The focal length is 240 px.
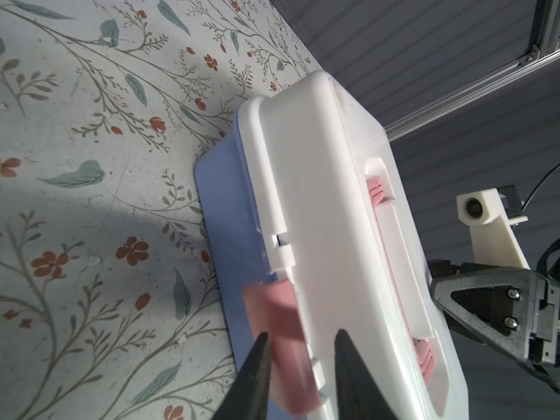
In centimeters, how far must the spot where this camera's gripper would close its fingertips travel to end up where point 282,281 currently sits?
2.7

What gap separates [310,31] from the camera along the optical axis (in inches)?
20.19

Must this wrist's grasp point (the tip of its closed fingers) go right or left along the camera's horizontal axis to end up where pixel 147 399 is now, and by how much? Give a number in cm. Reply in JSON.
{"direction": "left", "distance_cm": 8.2}

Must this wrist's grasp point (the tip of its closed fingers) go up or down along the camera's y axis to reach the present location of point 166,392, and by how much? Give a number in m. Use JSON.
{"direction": "down", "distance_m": 0.050}

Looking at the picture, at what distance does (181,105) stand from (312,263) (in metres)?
0.175

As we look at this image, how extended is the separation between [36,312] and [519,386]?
0.804m

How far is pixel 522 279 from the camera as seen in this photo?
171mm

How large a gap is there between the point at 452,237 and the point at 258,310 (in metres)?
0.718

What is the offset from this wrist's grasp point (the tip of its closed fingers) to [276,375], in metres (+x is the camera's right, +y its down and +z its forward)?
(-0.010, 0.015, 0.007)

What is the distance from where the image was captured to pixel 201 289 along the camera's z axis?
18.0 centimetres

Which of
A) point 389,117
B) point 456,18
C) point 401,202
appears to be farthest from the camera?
point 389,117

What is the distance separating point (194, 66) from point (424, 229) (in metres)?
0.707

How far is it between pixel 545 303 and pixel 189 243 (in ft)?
0.945

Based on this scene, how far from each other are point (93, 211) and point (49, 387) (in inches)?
3.14

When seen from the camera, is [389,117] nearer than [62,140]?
No

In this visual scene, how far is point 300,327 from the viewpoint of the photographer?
0.346ft

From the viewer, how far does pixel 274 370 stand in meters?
0.101

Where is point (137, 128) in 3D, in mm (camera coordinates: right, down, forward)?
(-101, -54, 180)

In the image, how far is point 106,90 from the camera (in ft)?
0.566

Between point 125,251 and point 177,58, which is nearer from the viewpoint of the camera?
point 125,251

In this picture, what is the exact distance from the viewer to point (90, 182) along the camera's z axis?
0.151 meters

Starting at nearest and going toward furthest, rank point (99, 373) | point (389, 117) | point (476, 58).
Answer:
point (99, 373), point (476, 58), point (389, 117)

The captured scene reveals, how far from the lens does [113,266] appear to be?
0.147m

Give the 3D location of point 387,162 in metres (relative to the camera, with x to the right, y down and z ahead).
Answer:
(0.093, -0.038, 0.194)

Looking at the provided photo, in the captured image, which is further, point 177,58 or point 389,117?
point 389,117

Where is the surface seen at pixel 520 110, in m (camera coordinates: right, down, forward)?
(0.641, -0.249, 0.567)

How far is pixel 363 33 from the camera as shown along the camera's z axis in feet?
1.692
